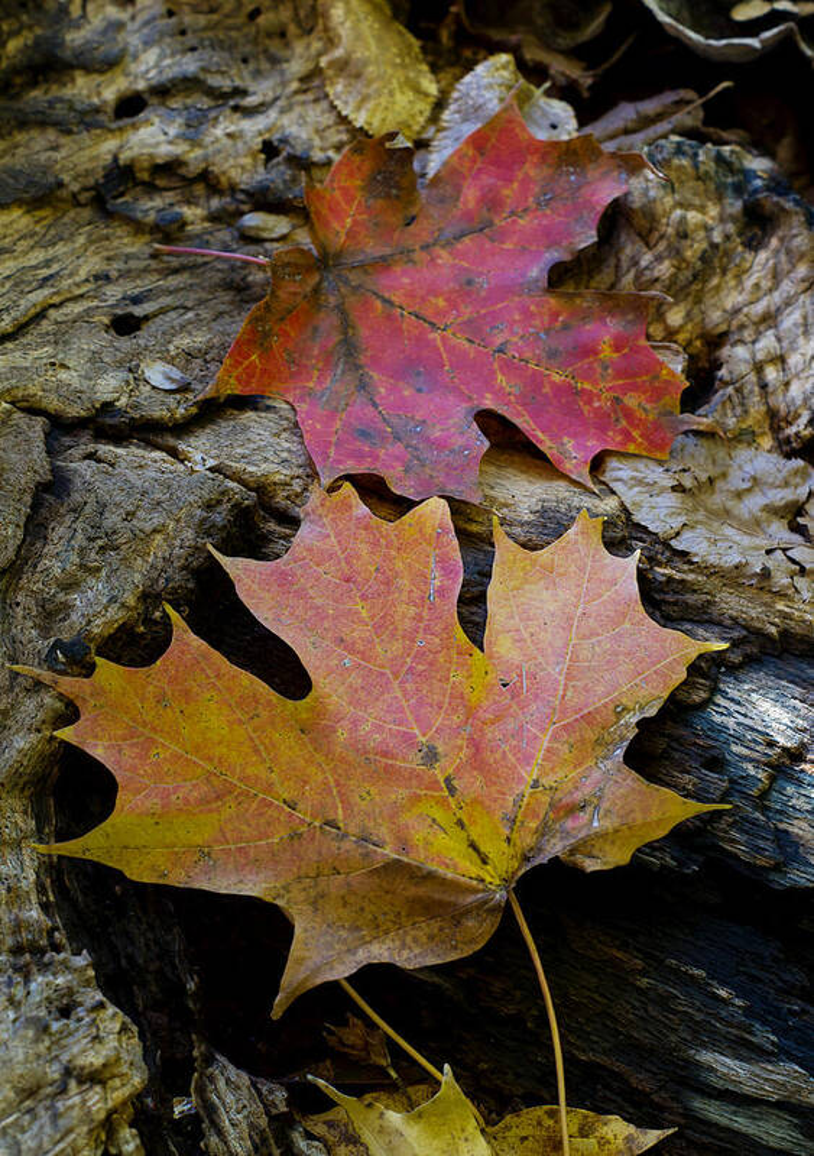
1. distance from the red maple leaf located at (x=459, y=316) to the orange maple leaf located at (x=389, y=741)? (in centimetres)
9.1 centimetres
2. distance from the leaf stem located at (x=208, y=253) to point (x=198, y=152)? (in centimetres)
3.3 centimetres
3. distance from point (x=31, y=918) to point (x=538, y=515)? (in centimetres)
11.0 centimetres
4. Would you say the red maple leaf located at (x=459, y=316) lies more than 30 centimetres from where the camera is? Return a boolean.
false
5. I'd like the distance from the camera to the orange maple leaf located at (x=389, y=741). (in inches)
6.9 inches
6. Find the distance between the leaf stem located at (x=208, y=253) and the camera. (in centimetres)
23.9 centimetres
